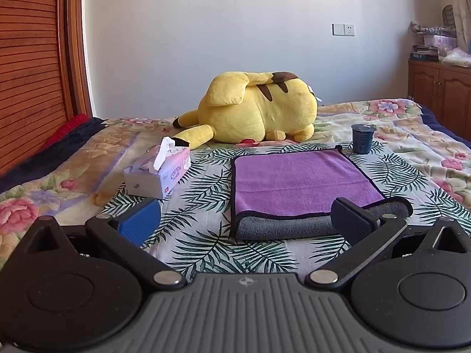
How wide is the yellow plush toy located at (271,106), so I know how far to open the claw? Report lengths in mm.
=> 216 mm
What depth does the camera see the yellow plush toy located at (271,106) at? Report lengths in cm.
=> 83.2 cm
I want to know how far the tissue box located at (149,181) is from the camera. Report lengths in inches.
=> 18.9 in
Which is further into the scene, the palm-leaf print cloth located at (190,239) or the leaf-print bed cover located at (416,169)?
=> the leaf-print bed cover
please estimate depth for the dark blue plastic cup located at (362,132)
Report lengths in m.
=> 0.640 m
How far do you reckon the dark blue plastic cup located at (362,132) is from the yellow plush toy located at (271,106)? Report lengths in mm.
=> 304 mm
